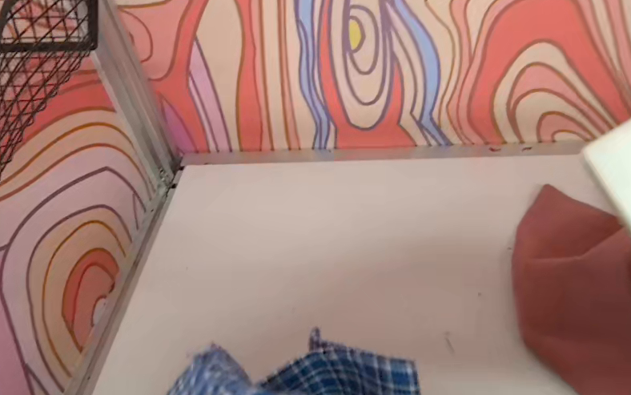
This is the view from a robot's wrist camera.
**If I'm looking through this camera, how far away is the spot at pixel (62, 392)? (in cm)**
about 54.2cm

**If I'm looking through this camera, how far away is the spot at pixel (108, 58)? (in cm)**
about 57.8cm

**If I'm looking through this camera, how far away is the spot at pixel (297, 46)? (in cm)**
about 57.5cm

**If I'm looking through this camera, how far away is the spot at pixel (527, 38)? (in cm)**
about 53.7cm

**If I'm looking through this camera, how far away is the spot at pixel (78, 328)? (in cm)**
about 56.3cm

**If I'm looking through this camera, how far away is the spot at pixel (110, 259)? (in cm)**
about 61.5cm

